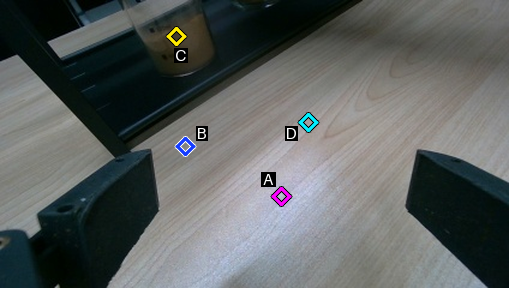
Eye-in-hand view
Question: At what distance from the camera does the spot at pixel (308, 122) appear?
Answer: 0.147 metres

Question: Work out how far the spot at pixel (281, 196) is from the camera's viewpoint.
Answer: 0.116 metres

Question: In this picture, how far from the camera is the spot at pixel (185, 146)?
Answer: 0.153 metres

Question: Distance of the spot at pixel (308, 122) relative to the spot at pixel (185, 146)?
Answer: 0.072 metres

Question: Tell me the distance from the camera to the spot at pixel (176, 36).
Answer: 0.172 metres

